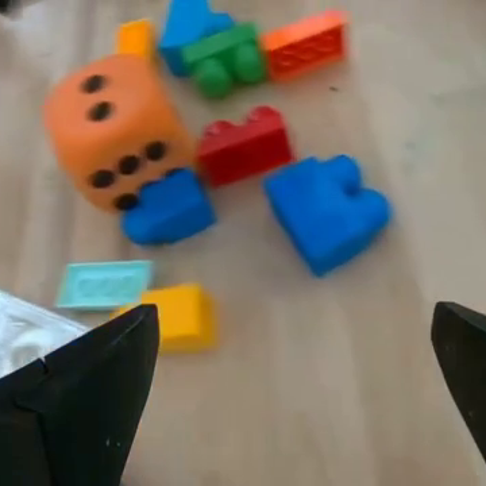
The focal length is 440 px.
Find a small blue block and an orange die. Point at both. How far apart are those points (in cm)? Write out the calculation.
Small blue block: at (332, 213), depth ≈ 25.5 cm
Orange die: at (122, 142), depth ≈ 26.2 cm
Difference in the image plane ≈ 13.3 cm
Depth difference = 26.2 − 25.5 = 0.7 cm
Distance = √(difference in the image plane² + depth difference²) = √(13.3² + 0.7²) = 13.3 cm
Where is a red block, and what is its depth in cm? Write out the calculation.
Location: (245, 149)
Opposite edges: (199, 160), (285, 131)
Span in the image = √((285 − 199)² + (160 − 131)²) = 91 px
Real span ≈ 6.1 cm
Distance from the camera = focal length × real span ÷ span in the image = 440 × 6.1 ÷ 91 = 29.5 cm
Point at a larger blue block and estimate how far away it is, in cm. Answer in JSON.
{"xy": [193, 22], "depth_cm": 36.1}
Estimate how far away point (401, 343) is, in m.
0.245
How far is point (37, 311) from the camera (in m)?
0.288
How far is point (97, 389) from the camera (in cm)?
7.4
